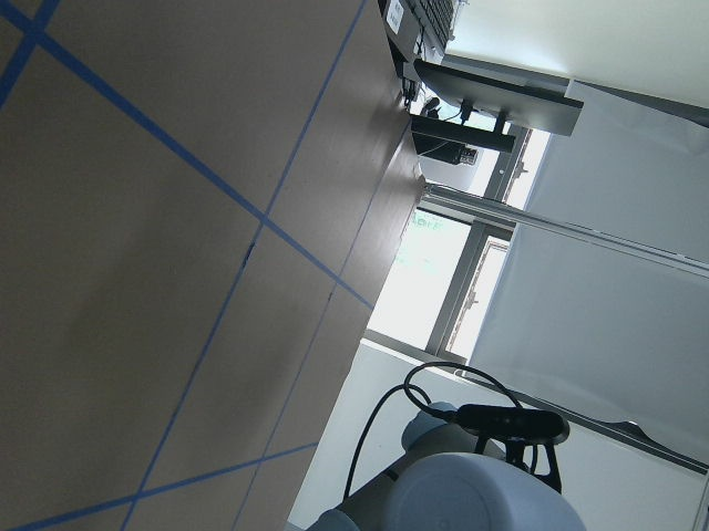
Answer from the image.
Prompt: Given the spot at [656, 144] and the spot at [16, 382], return the one farther from the camera.
Response: spot at [656, 144]

Prompt: Find the depth of the spot at [671, 154]. In centimetres, please. Number only.
Response: 272.5

Prompt: If I'm looking through this camera, how far away is the spot at [301, 315] in centimetres? Number only.
Response: 95.8

